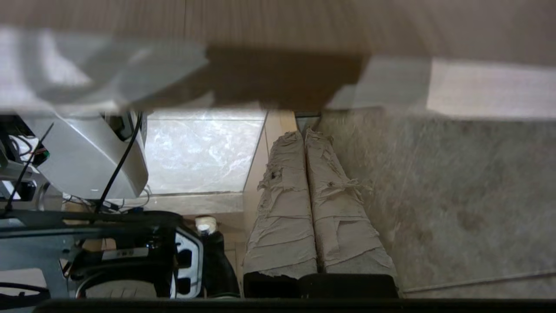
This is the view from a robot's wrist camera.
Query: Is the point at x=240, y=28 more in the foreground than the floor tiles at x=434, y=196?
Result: yep
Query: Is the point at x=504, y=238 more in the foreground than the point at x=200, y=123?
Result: yep
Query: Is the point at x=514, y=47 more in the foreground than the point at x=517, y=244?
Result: yep
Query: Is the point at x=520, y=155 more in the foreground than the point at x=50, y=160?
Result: yep
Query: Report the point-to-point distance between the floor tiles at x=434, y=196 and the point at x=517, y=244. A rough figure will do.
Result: 0.12m
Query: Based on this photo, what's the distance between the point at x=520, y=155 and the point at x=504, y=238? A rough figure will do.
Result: 0.09m
